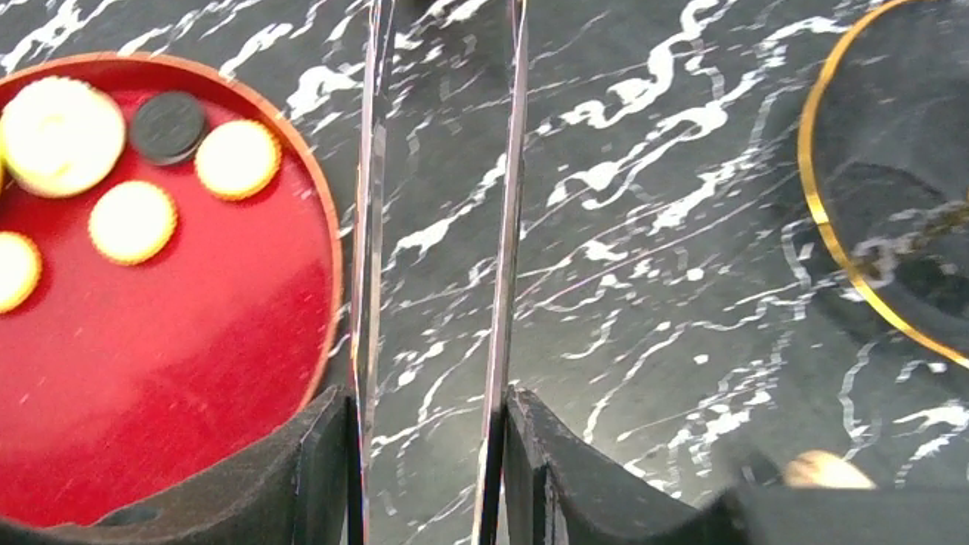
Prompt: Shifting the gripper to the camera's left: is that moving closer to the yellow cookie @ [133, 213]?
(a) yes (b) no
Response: a

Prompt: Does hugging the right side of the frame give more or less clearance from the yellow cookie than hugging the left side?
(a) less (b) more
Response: b

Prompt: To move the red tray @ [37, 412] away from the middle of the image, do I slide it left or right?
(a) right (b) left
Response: b

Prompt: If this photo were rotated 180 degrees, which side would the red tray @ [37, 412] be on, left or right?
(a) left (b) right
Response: b

